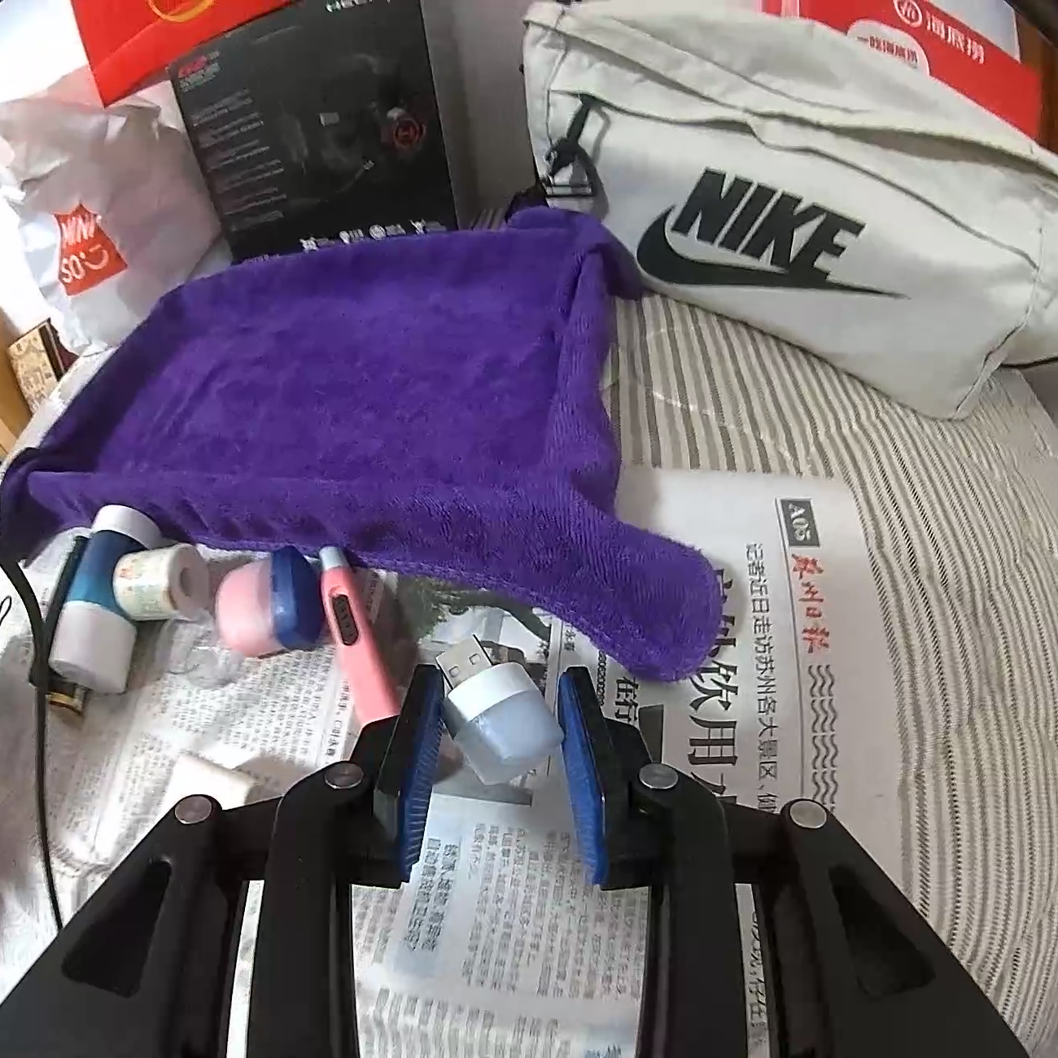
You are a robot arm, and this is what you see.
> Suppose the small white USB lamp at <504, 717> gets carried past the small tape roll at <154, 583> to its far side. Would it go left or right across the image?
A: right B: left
B
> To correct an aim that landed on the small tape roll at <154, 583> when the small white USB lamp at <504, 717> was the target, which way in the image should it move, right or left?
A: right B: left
A
